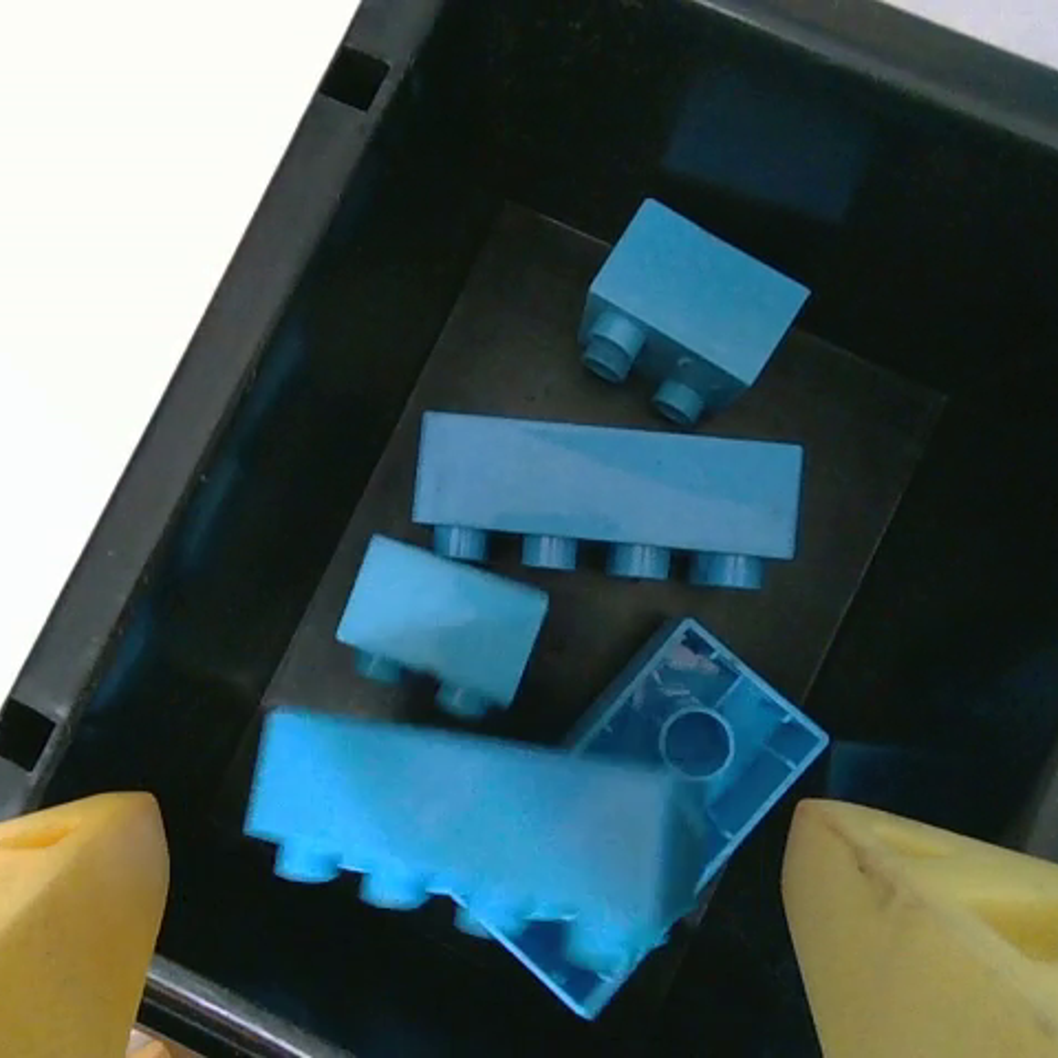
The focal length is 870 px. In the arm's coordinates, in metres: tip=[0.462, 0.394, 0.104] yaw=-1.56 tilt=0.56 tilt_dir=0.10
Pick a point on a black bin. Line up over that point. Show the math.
Black bin: pixel (184, 474)
Where the gripper would land: (499, 735)
Error right in the image ≈ -0.037 m
Error up in the image ≈ 0.040 m
Image right, in the arm's axes = (cos(yaw), sin(yaw)) = (cos(-1.56), sin(-1.56)) = (0.011, -1.000)
Image up, in the arm's axes = (-sin(yaw), cos(yaw)) = (1.000, 0.011)
Move = error right × image right + error up × image up = -0.037 × (0.011, -1.000) + 0.040 × (1.000, 0.011) = (0.040, 0.037) m
New position = tip + move = (0.462, 0.394) + (0.040, 0.037) = (0.502, 0.431) m
Distance to move = √(0.040² + 0.037²) = 0.054 m
Lined up before the move (within 0.02 m)? 0.054 ≥ 0.02, so no
